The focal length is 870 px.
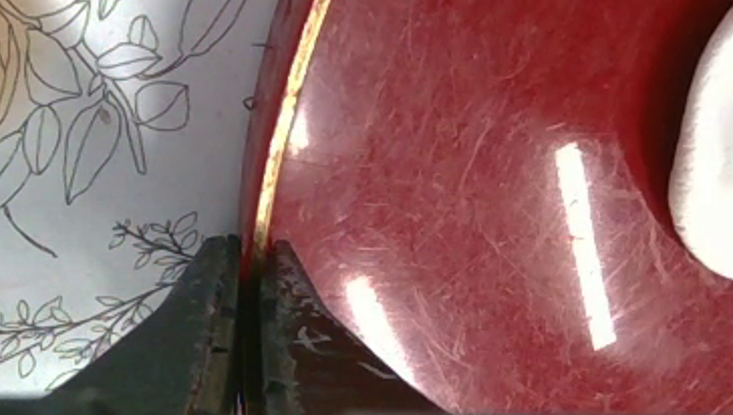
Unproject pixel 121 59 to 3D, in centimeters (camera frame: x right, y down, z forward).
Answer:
(-3.7, -2.3, 12.8)

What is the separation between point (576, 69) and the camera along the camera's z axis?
0.162 m

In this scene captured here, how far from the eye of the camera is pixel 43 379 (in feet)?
0.486

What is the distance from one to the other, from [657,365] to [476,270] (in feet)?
0.215

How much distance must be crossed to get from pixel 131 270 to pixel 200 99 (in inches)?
1.29

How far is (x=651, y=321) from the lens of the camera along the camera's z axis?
0.203m

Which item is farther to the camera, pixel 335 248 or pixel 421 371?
pixel 421 371

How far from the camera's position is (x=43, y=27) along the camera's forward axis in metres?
0.119

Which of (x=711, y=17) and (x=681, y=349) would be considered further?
(x=681, y=349)

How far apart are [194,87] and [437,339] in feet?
0.236

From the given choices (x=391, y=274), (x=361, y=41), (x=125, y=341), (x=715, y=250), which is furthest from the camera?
(x=715, y=250)

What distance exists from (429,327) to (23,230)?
0.079 meters

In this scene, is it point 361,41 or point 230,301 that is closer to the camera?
point 230,301

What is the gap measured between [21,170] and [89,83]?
0.057 ft

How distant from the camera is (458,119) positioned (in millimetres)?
153

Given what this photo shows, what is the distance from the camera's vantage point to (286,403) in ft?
0.263

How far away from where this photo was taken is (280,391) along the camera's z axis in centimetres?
8.4

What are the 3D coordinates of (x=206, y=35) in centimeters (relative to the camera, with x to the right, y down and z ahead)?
(-2.5, -2.7, 13.2)

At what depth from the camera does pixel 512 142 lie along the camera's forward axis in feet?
0.533

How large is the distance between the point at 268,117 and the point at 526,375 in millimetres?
100

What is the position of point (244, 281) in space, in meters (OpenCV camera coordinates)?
(-0.018, 0.010, 0.124)

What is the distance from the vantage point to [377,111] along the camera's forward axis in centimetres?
14.4

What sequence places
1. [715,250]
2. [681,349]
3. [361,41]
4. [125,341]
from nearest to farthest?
[125,341]
[361,41]
[715,250]
[681,349]
